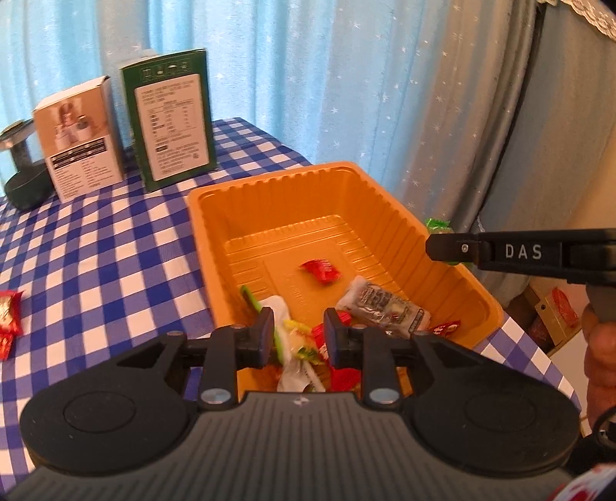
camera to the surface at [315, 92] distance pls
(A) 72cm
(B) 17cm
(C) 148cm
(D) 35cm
A
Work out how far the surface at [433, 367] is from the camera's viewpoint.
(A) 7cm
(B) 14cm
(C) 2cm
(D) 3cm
A
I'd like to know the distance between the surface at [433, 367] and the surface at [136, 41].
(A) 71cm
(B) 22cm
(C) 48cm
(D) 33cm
A
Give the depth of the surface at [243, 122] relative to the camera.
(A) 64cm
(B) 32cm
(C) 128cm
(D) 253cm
A
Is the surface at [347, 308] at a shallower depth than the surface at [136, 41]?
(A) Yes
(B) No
A
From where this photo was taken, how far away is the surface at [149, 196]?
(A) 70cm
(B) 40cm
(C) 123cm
B
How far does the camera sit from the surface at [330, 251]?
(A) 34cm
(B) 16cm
A
